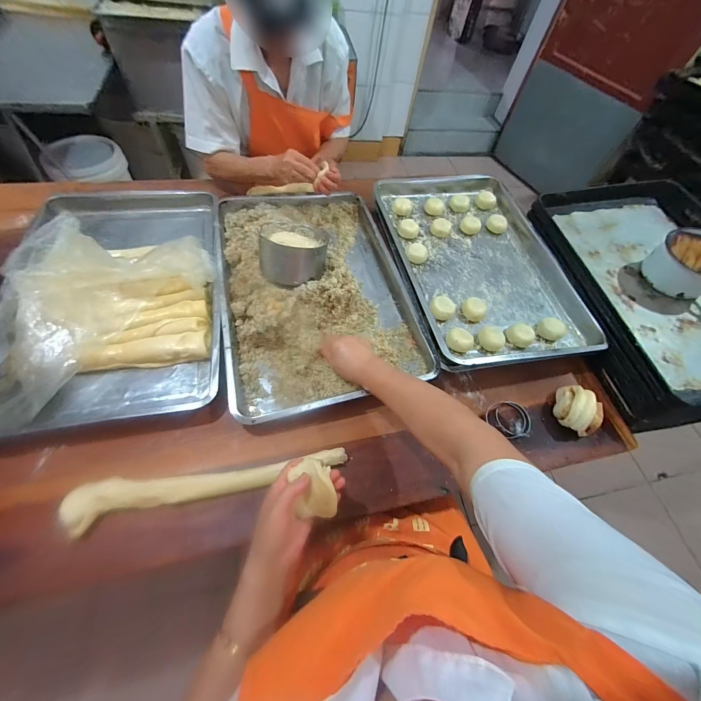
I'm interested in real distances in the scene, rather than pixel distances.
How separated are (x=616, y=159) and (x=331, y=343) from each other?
6.630 ft

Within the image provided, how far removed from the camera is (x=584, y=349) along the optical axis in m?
0.58

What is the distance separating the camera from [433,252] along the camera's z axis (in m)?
0.77

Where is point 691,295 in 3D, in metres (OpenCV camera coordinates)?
(0.760, -0.122, 0.670)

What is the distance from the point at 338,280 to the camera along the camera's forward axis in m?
0.60

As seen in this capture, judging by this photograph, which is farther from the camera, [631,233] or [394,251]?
[631,233]

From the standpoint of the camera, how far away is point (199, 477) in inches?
19.45

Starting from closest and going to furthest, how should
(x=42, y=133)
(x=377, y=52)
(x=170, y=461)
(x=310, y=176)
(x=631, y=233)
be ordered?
(x=170, y=461)
(x=310, y=176)
(x=631, y=233)
(x=42, y=133)
(x=377, y=52)

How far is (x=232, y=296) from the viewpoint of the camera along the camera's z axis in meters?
0.64

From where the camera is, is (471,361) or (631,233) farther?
(631,233)

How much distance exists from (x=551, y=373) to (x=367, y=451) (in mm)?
446

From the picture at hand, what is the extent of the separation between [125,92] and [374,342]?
1675 mm

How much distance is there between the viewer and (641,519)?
3.802 ft

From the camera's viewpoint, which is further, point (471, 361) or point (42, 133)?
point (42, 133)

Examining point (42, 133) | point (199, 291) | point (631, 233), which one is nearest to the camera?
point (199, 291)

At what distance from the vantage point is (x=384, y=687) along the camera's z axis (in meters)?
0.20

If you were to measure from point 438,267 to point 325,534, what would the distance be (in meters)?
0.62

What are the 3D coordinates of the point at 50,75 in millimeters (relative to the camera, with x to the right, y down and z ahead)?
(-1082, -991, 1085)

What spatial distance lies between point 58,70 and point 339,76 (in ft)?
3.84

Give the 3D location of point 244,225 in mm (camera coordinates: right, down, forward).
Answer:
(-260, -307, 737)

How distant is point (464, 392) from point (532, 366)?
16.7 cm

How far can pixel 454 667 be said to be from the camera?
0.583ft

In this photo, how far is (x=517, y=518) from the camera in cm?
25.7
